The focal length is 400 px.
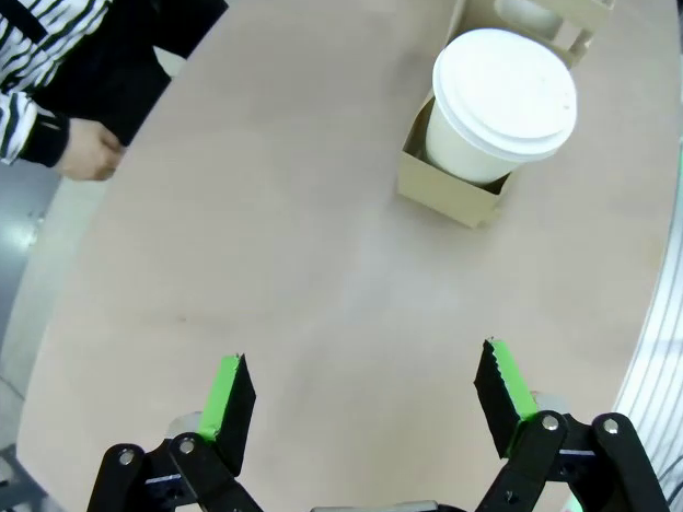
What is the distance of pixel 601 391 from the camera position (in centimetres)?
32.1

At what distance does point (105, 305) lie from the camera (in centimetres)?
38.8

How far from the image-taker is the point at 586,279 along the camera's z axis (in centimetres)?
34.3

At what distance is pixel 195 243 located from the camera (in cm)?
38.9

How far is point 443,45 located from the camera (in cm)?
40.6

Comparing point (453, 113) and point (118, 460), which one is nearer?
point (118, 460)

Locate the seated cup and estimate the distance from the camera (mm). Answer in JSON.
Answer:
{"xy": [499, 101], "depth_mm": 211}

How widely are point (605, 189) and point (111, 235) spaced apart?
0.552 metres

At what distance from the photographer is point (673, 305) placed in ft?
1.485

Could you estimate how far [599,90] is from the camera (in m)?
0.378

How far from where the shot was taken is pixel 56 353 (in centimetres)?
38.5

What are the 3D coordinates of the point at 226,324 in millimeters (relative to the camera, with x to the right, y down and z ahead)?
(-112, 66, 371)

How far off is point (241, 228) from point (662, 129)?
521 millimetres

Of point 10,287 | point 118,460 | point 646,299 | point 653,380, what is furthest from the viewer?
point 10,287

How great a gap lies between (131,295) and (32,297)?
1547mm

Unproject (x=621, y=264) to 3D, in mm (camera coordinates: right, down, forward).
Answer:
(291, 8, 342)

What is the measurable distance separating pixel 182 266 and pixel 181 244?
0.077 feet

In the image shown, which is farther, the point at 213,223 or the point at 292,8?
the point at 292,8
